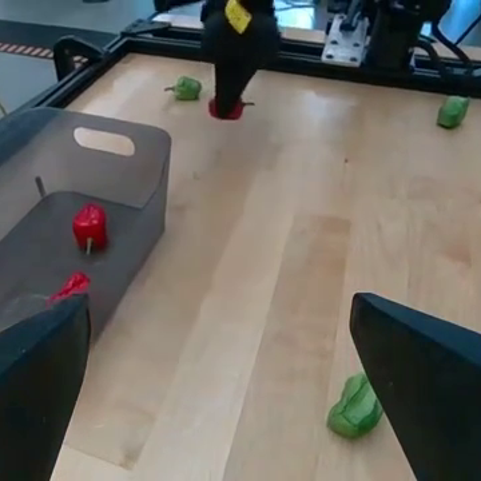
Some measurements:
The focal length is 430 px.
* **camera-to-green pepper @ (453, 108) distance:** 468 millimeters
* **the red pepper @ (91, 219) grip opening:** 25 millimeters
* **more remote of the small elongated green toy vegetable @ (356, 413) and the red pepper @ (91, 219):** the red pepper
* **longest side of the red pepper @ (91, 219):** 37 millimeters
